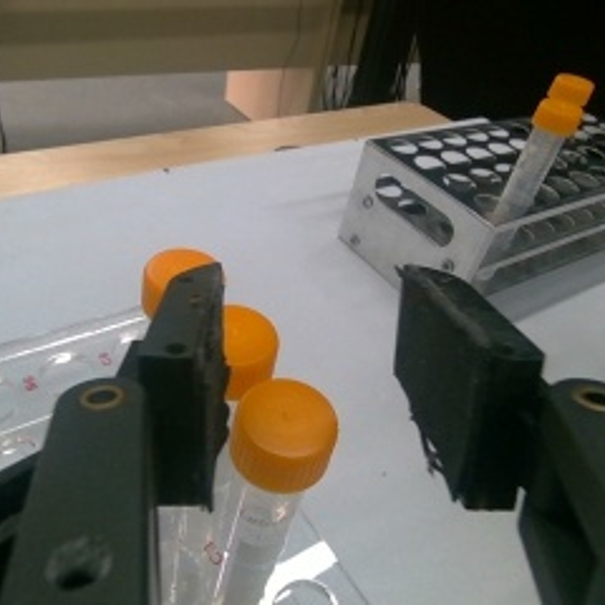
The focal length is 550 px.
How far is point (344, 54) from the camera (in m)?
1.766
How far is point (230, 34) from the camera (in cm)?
158.5
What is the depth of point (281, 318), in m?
0.313
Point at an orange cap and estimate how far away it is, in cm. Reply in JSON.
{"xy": [286, 429], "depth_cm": 10.5}
